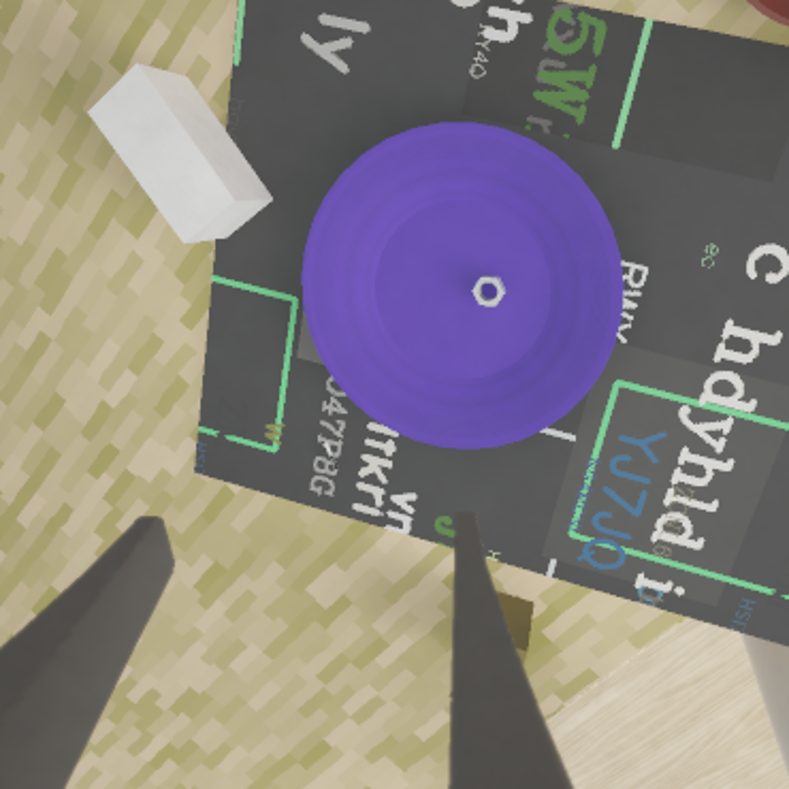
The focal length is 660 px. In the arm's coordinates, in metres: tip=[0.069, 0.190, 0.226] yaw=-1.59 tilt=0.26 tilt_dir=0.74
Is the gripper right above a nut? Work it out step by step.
Nut: at (478, 291)
Going straight down, the gripper lands at: (493, 310)
Offset right in the picture ≈ -0.007 m
Offset up in the picture ≈ 0.013 m
Picture right, in the arm's axes = (cos(yaw), sin(yaw)) = (cos(-1.59), sin(-1.59)) = (-0.019, -1.000)
Picture up, in the arm's axes = (-sin(yaw), cos(yaw)) = (1.000, -0.019)
Move = offset right * picture right + offset up * picture up = -0.007 * (-0.019, -1.000) + 0.013 * (1.000, -0.019) = (0.013, 0.007) m
Target = tip + move = (0.069, 0.190) + (0.013, 0.007) = (0.082, 0.197) m
Length of the move = sqrt(0.013^2 + 0.007^2) = 0.015 m
Lined up (within 0.02 m)? 0.015 < 0.02, so yes
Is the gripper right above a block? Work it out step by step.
Block: at (180, 154)
Going straight down, the gripper lands at: (493, 310)
Offset right in the picture ≈ -0.163 m
Offset up in the picture ≈ 0.089 m
Picture right, in the arm's axes = (cos(yaw), sin(yaw)) = (cos(-1.59), sin(-1.59)) = (-0.019, -1.000)
Picture up, in the arm's axes = (-sin(yaw), cos(yaw)) = (1.000, -0.019)
Move = offset right * picture right + offset up * picture up = -0.163 * (-0.019, -1.000) + 0.089 * (1.000, -0.019) = (0.092, 0.161) m
Target = tip + move = (0.069, 0.190) + (0.092, 0.161) = (0.161, 0.351) m
Length of the move = sqrt(0.092^2 + 0.161^2) = 0.185 m
Lined up (within 0.02 m)? 0.185 >= 0.02, so no
